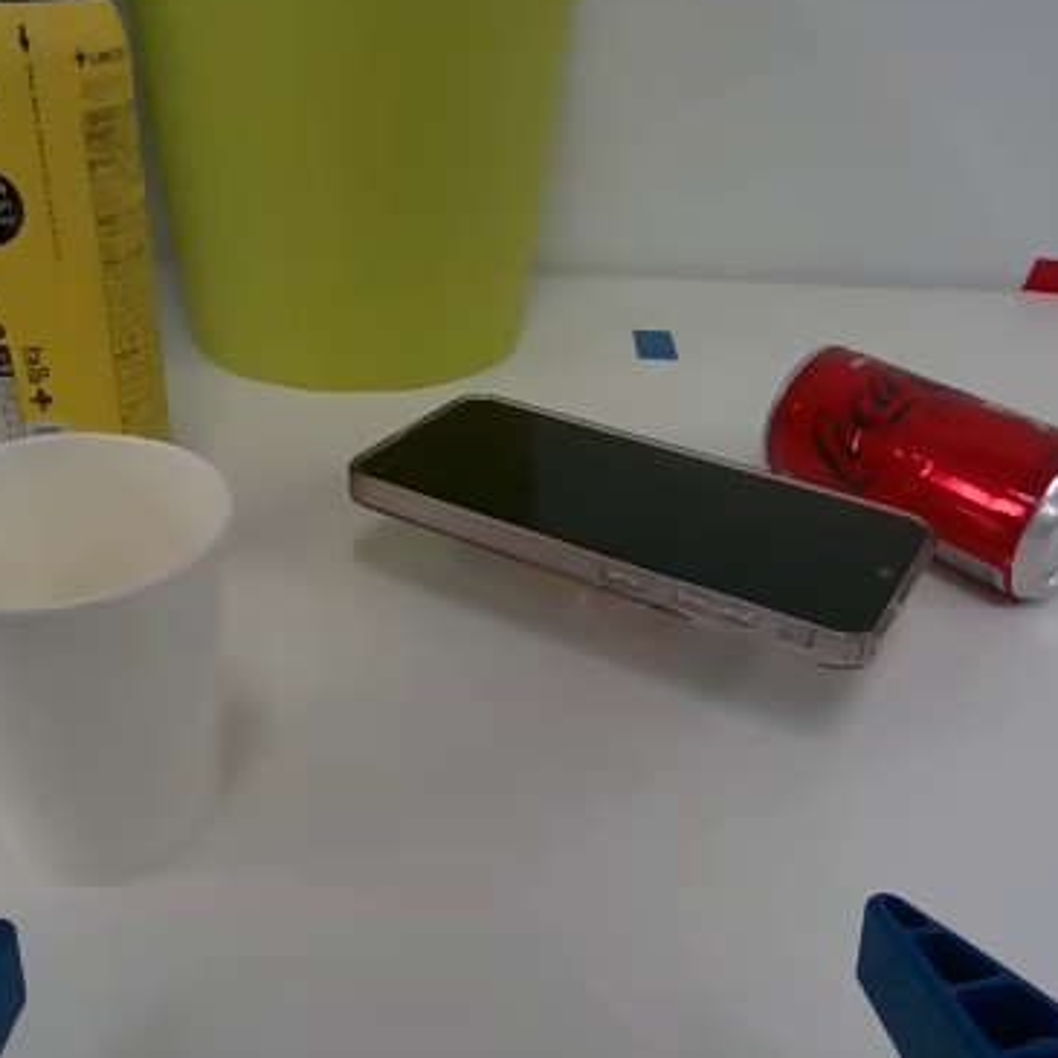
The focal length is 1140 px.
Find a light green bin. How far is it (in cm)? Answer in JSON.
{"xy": [352, 18], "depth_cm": 39.8}
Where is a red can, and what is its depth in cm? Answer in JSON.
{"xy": [995, 497], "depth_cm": 34.7}
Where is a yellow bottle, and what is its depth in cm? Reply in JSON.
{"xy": [10, 102], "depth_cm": 27.7}
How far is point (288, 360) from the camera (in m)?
0.485
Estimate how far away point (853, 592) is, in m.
0.293
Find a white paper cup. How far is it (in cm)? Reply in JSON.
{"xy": [71, 630], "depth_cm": 20.5}
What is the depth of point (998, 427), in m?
0.358
